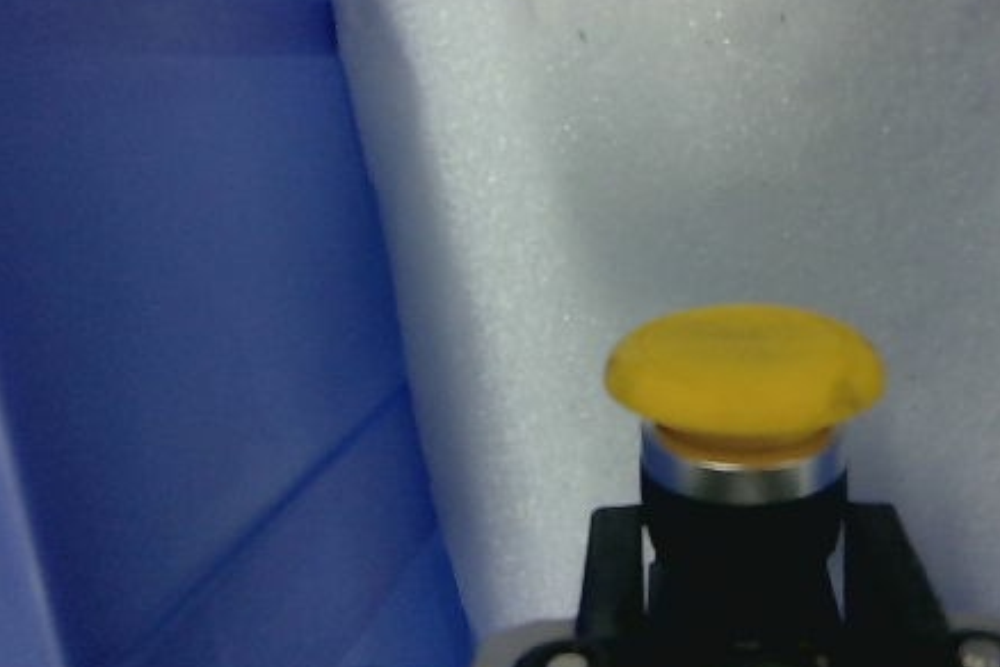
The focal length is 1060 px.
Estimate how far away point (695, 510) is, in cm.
14.0
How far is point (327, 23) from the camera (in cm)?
21.5
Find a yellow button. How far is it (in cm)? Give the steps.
Location: (736, 373)
Edge pixels: (608, 376), (882, 376)
Size in pixels = 882 − 608 = 274 px
Physical size ≈ 3.8 cm
Distance = focal length × physical size / size in pixels = 1060 × 3.8 / 274 = 14.7 cm
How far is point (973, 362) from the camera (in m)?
0.213
